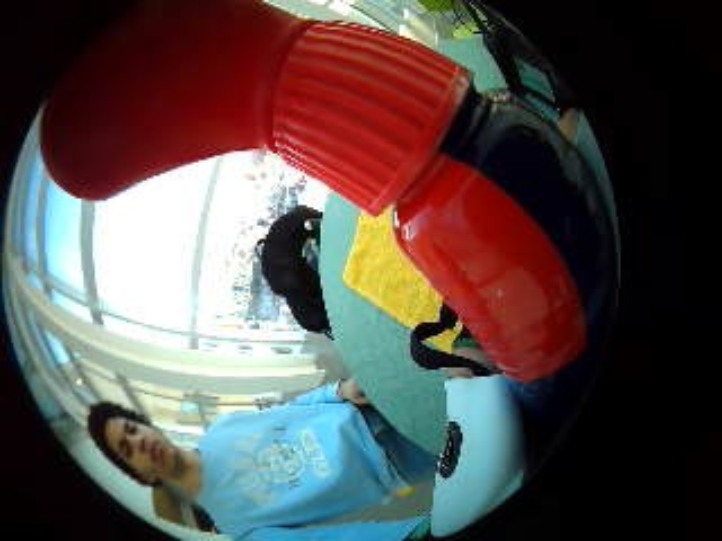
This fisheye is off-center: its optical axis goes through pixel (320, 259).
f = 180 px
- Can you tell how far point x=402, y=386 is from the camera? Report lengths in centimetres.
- approximately 21.9 cm
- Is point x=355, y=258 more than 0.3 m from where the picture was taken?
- yes
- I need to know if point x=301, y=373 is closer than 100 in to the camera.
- yes
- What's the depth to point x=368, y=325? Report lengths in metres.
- approximately 0.316 m
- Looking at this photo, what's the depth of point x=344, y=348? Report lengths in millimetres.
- approximately 360 mm
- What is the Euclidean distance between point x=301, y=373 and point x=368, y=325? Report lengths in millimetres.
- approximately 1344 mm
